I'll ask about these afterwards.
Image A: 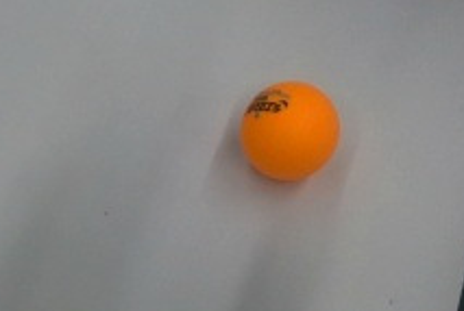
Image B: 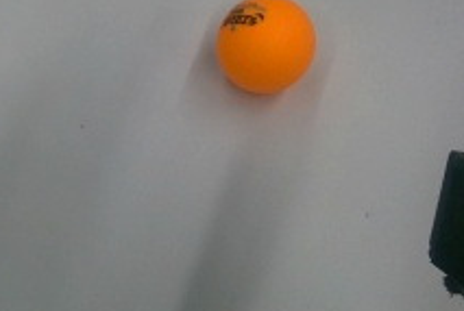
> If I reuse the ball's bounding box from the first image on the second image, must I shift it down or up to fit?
Up
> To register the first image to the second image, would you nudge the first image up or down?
Up
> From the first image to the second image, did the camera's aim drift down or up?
Down
